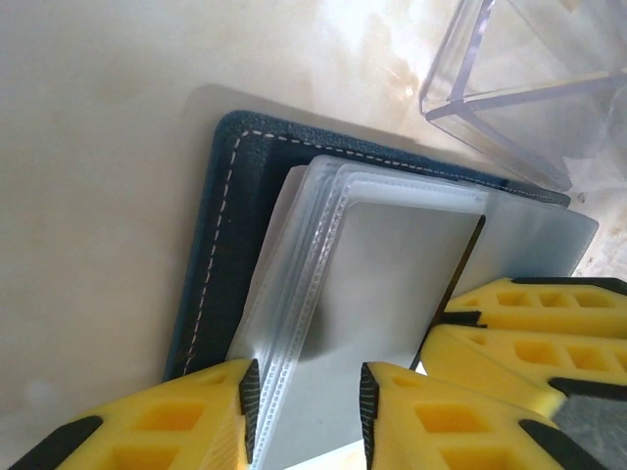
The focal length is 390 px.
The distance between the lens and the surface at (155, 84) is 60 millimeters.
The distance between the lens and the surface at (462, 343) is 113 millimeters.
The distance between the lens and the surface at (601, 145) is 172 millimeters.
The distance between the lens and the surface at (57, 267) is 64 millimeters.
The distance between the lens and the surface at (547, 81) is 123 millimeters.
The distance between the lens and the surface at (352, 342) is 105 millimeters.
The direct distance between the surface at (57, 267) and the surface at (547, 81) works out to 144 millimeters.
